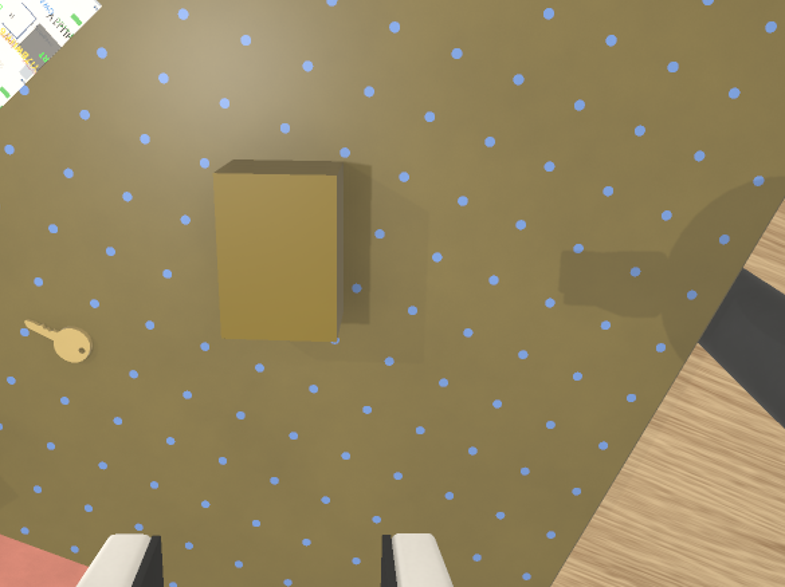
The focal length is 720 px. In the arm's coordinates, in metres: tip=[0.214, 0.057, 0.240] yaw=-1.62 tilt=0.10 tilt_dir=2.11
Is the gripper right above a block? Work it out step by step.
Block: at (279, 249)
Where the gripper would land: (361, 207)
Gap right in the image ~ -0.039 m
Gap up in the image ~ -0.013 m
Image right, in the arm's axes = (cos(yaw), sin(yaw)) = (cos(-1.62), sin(-1.62)) = (-0.049, -0.999)
Image up, in the arm's axes = (-sin(yaw), cos(yaw)) = (0.999, -0.049)
Move = gap right * image right + gap up * image up = -0.039 * (-0.049, -0.999) + (-0.013) * (0.999, -0.049) = (-0.011, 0.040) m
New position = tip + move = (0.214, 0.057) + (-0.011, 0.040) = (0.203, 0.097) m
Distance to move = sqrt((-0.011)**2 + 0.040**2) = 0.041 m
Lined up (within 0.02 m)? 0.041 >= 0.02, so no
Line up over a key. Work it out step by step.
Key: at (66, 341)
Where the gripper would land: (361, 207)
Gap right in the image ~ -0.178 m
Gap up in the image ~ -0.086 m
Image right, in the arm's axes = (cos(yaw), sin(yaw)) = (cos(-1.62), sin(-1.62)) = (-0.049, -0.999)
Image up, in the arm's axes = (-sin(yaw), cos(yaw)) = (0.999, -0.049)
Move = gap right * image right + gap up * image up = -0.178 * (-0.049, -0.999) + (-0.086) * (0.999, -0.049) = (-0.077, 0.182) m
New position = tip + move = (0.214, 0.057) + (-0.077, 0.182) = (0.137, 0.239) m
Distance to move = sqrt((-0.077)**2 + 0.182**2) = 0.198 m
Lined up to begin with (within 0.02 m)? 0.198 >= 0.02, so no
